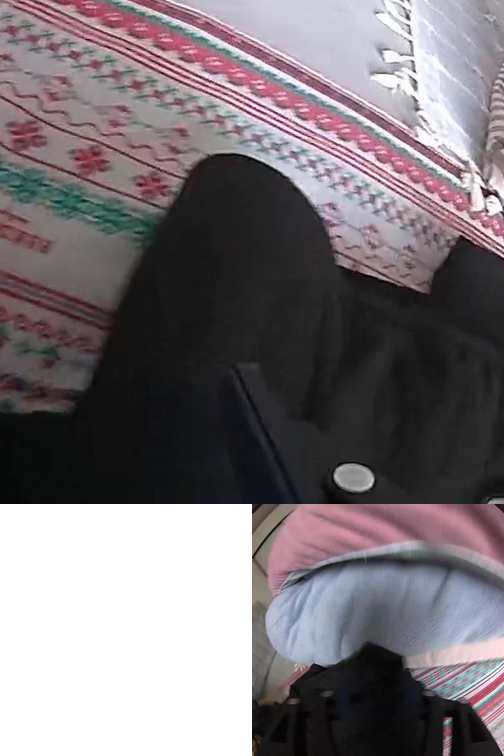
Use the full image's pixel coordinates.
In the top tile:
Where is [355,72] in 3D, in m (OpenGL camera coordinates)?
(0.074, 0.117, -0.347)

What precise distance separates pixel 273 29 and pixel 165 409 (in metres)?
0.251

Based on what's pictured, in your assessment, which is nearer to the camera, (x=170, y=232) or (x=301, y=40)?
(x=170, y=232)

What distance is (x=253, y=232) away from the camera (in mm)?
204

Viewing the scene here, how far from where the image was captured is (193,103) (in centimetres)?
25.4

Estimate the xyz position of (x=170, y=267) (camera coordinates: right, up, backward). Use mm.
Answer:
(-29, -6, -189)

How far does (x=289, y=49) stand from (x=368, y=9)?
14.0 centimetres

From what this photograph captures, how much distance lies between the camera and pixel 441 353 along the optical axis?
24.1cm

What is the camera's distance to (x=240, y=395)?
111 mm

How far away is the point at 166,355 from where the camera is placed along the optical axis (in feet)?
0.551

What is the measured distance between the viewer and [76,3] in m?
0.243

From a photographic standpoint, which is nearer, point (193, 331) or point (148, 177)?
point (193, 331)

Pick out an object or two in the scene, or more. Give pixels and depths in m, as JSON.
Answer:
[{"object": "black garment", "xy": [427, 391], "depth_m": 0.226}]

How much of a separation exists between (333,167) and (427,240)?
7.5 cm

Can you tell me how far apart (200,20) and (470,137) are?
236mm

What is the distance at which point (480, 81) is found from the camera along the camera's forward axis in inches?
18.60

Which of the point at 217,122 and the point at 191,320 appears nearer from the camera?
the point at 191,320

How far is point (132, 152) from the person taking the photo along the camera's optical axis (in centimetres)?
22.1
